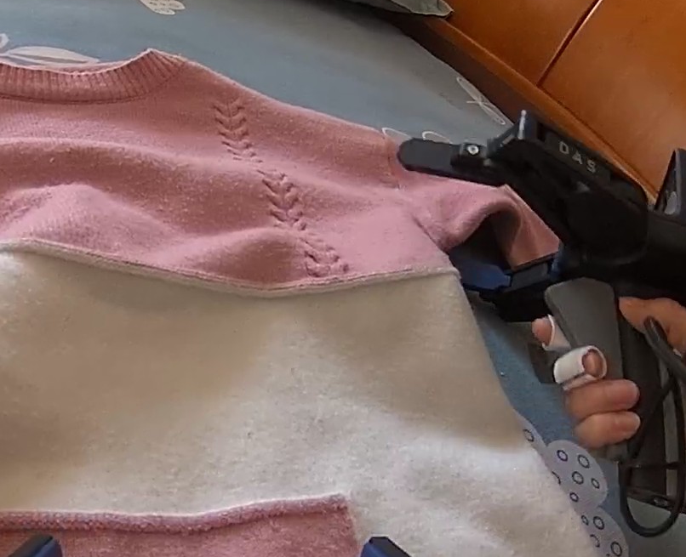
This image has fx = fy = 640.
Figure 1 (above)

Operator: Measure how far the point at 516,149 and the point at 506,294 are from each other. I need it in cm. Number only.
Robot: 13.9
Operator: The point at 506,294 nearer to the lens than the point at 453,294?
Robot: no
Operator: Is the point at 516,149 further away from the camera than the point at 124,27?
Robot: no
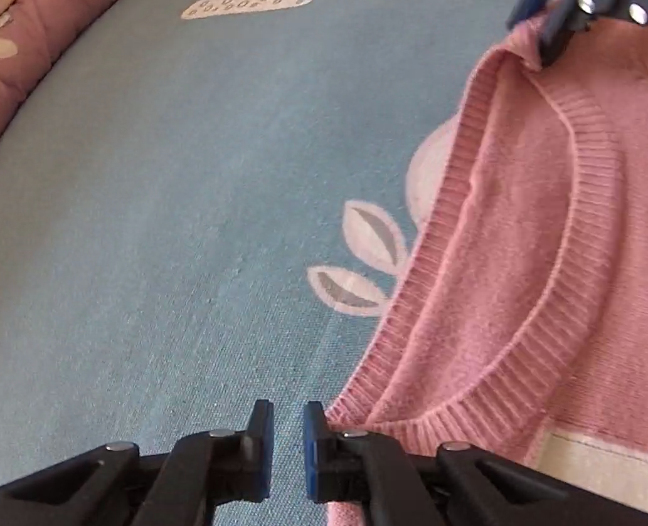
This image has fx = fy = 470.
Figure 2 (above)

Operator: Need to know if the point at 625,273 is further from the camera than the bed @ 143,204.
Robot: no
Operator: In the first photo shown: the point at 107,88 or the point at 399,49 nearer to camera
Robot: point at 107,88
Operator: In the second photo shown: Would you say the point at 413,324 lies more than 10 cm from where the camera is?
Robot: yes
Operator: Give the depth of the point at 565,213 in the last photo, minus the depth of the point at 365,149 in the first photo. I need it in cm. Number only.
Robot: -27.7
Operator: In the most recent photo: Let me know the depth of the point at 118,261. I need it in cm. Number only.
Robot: 25.0
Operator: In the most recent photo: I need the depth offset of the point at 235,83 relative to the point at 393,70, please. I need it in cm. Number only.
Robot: 4.1
